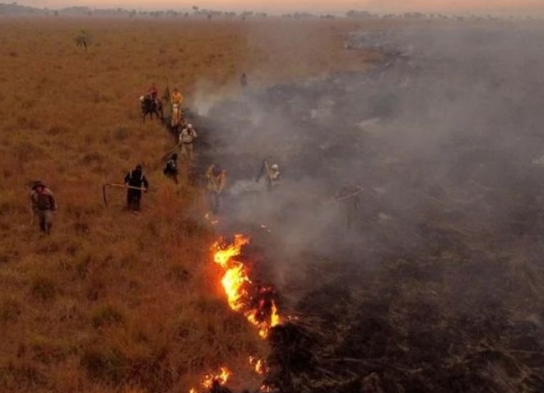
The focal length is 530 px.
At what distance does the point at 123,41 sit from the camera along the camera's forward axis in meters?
53.9

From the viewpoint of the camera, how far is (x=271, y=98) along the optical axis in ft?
89.8

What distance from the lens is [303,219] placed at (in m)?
13.2

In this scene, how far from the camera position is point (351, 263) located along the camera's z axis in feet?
36.1

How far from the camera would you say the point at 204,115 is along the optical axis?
23.8 m

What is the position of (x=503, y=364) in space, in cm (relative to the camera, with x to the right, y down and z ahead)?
(347, 253, 781)

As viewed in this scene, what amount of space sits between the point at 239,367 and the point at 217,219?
5.53 metres

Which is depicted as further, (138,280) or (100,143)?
(100,143)

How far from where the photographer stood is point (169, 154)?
1732cm

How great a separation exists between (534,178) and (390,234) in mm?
6784

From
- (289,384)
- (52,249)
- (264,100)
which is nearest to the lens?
(289,384)

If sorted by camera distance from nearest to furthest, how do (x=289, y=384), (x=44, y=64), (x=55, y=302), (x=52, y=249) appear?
1. (x=289, y=384)
2. (x=55, y=302)
3. (x=52, y=249)
4. (x=44, y=64)

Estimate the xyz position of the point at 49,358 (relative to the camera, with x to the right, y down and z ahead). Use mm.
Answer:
(-3262, 2375, 7775)

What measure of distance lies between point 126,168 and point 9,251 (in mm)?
5650

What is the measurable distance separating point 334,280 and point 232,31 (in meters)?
67.8

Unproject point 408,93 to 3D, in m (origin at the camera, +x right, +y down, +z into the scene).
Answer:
(7.84, -5.92, 29.96)

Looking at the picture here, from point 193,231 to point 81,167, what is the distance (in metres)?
5.97

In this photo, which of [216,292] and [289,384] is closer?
[289,384]

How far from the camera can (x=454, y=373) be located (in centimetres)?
761

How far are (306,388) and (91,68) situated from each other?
31.2 meters

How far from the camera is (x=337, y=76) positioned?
3505 cm

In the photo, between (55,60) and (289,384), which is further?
(55,60)

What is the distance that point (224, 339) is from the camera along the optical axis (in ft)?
27.3
